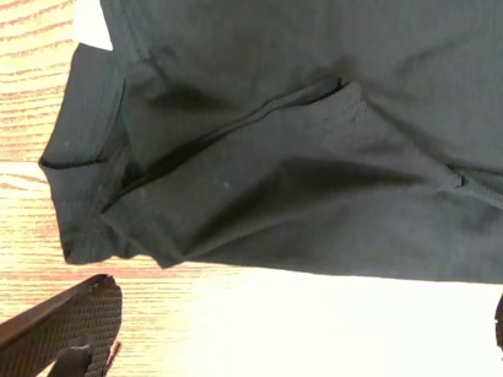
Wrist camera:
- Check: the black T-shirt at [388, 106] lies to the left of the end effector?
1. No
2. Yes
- 1
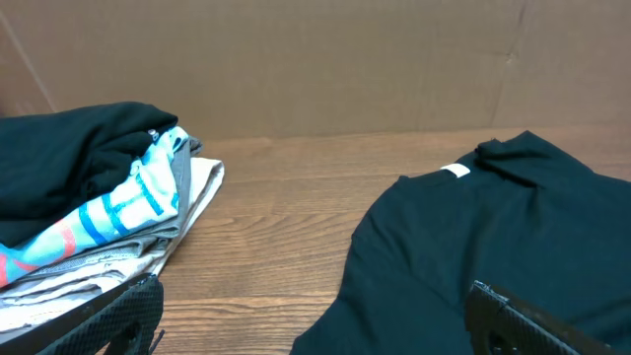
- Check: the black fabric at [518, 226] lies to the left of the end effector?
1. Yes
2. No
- 2
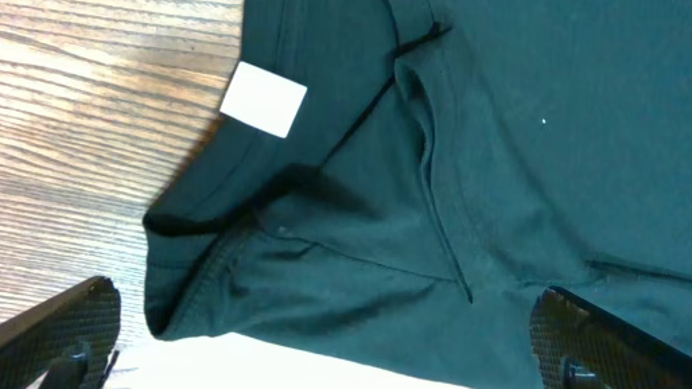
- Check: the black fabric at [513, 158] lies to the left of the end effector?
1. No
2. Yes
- 1
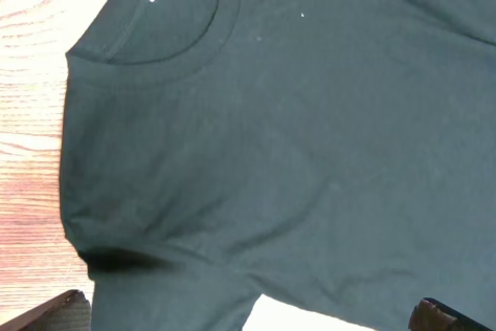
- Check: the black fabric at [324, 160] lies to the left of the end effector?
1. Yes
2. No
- 2
